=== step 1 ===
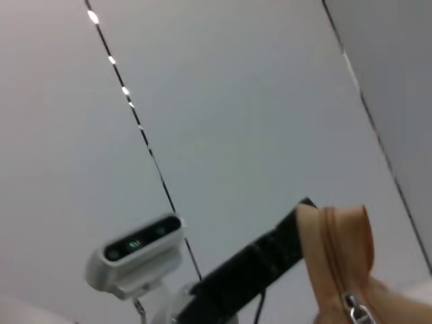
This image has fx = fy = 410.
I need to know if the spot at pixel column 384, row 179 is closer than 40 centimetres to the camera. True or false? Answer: false
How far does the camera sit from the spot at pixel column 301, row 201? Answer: about 77.7 centimetres
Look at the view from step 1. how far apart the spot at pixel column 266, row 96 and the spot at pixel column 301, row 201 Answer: about 21.0 centimetres
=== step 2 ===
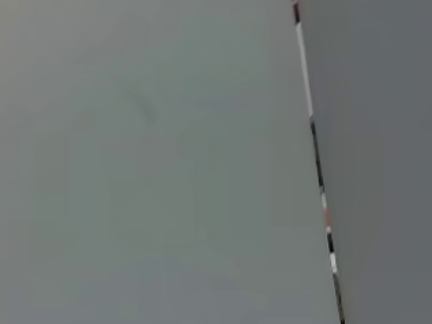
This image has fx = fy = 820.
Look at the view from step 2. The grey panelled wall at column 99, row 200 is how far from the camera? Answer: about 78.7 centimetres
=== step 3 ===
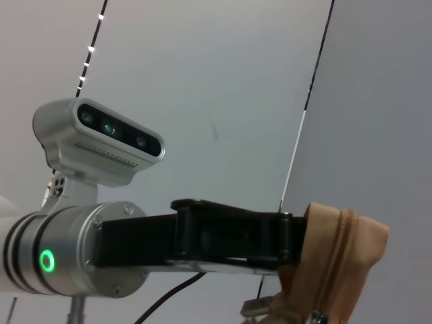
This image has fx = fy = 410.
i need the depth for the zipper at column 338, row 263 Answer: about 18.7 centimetres
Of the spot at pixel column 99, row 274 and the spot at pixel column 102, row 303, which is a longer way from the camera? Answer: the spot at pixel column 102, row 303
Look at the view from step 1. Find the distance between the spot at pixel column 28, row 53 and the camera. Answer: about 72.2 centimetres
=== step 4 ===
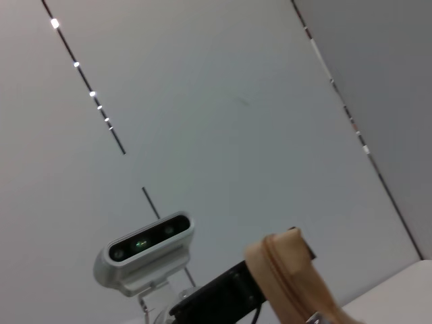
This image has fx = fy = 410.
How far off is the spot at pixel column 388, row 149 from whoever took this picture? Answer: about 75.8 centimetres
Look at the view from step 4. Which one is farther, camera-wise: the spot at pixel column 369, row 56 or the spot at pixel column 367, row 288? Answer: the spot at pixel column 367, row 288
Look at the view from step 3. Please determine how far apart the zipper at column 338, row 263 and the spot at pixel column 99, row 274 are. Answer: about 13.5 centimetres
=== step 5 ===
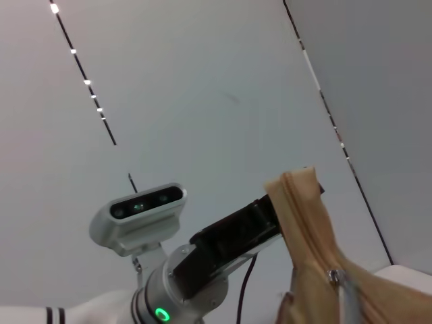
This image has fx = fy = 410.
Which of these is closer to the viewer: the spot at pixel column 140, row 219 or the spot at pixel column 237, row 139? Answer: the spot at pixel column 140, row 219
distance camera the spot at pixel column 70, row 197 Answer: about 74.6 centimetres
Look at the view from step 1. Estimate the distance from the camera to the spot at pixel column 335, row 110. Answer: about 78.6 centimetres
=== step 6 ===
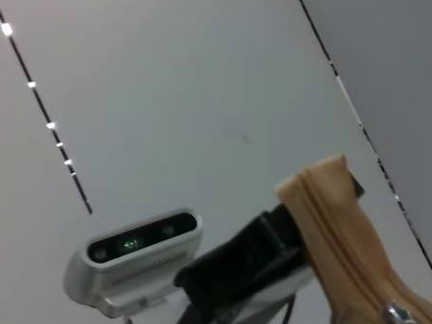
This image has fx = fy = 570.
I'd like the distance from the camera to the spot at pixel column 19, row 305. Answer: about 76.3 centimetres
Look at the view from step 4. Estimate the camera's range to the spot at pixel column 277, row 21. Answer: about 78.8 centimetres
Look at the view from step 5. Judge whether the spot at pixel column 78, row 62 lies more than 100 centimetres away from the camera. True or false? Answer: false
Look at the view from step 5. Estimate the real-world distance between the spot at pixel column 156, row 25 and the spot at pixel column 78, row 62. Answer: about 15.9 centimetres
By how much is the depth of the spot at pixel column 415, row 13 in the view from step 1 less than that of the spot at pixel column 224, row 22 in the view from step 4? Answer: 15.7 centimetres
